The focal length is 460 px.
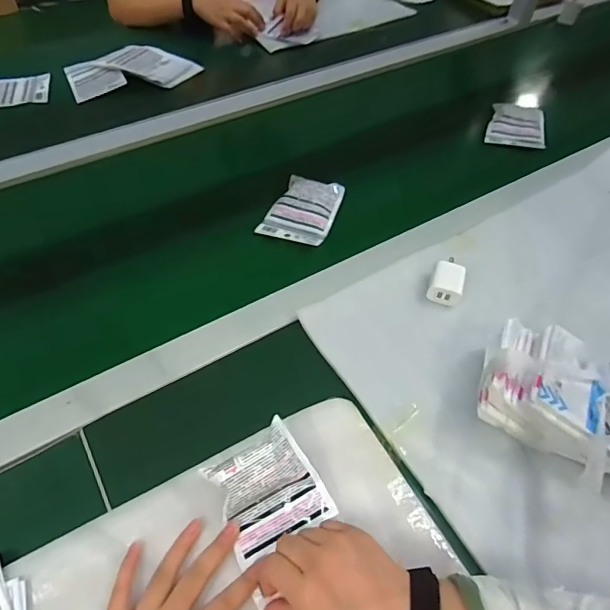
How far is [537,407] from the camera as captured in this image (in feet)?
1.39

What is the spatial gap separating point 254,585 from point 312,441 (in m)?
0.14

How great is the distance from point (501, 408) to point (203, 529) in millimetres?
303

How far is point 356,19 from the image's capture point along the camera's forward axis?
41.67 inches

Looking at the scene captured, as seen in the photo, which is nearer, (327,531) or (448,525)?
(327,531)

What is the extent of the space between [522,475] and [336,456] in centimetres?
18.2

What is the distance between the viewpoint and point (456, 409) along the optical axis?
1.632ft

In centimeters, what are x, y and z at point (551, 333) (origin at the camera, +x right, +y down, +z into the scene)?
(25.0, 2.9, 47.1)

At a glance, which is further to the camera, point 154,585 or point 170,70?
point 170,70

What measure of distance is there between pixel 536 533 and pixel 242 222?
0.50 m

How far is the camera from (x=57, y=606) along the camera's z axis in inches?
14.72

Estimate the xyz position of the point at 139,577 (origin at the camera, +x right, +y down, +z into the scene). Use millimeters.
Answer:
(-141, 232, 391)

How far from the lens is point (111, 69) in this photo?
34.37 inches

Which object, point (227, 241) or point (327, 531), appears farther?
point (227, 241)

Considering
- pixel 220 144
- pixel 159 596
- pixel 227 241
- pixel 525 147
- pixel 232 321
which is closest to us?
pixel 159 596

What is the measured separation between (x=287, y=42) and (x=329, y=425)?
0.83 meters

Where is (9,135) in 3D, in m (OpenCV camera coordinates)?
(-0.503, -0.287, 0.779)

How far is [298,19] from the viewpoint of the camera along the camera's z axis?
0.99m

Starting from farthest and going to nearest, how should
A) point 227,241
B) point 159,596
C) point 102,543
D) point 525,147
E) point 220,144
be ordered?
point 220,144, point 525,147, point 227,241, point 102,543, point 159,596

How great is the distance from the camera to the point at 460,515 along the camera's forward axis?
429mm

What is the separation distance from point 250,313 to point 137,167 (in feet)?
2.92

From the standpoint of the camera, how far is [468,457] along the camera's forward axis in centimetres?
46.3

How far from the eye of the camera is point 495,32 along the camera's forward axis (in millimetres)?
1092
